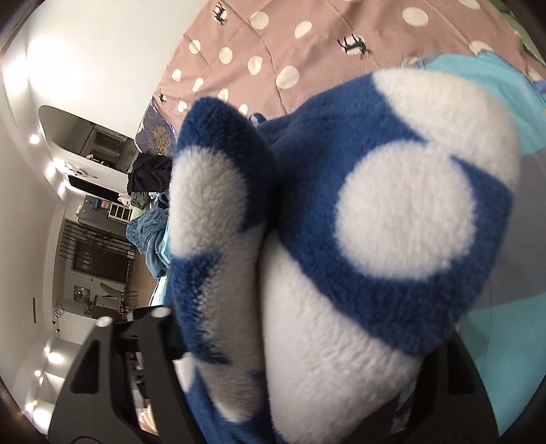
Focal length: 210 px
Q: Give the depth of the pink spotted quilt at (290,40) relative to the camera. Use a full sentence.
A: Seen from the camera, the pink spotted quilt at (290,40) lies at a depth of 18.1 in.
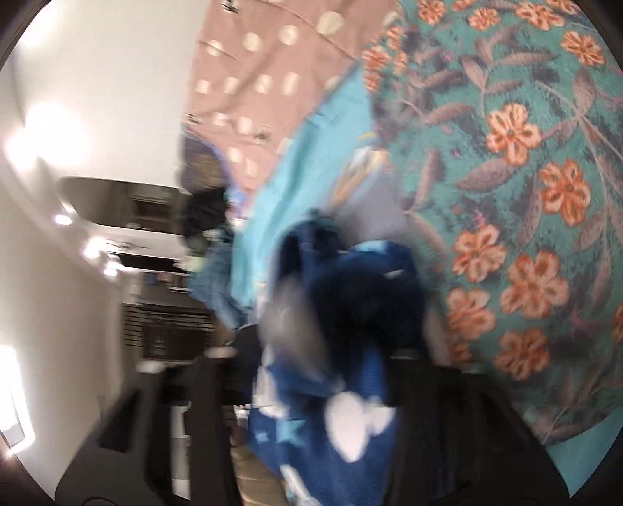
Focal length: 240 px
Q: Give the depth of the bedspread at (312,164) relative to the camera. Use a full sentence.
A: Seen from the camera, the bedspread at (312,164) lies at a depth of 20.1 in.
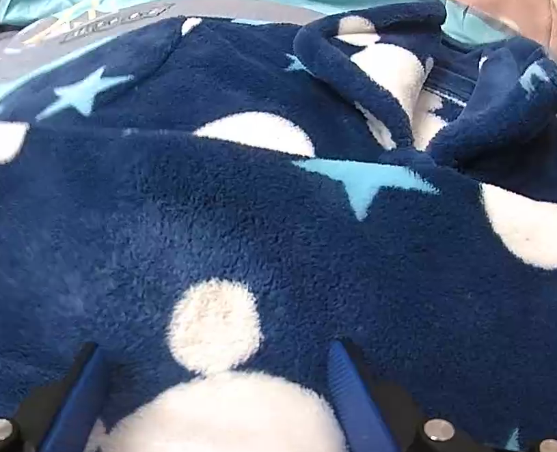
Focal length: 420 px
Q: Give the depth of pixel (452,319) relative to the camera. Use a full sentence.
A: Seen from the camera, pixel (452,319) lies at a depth of 5.0 in.
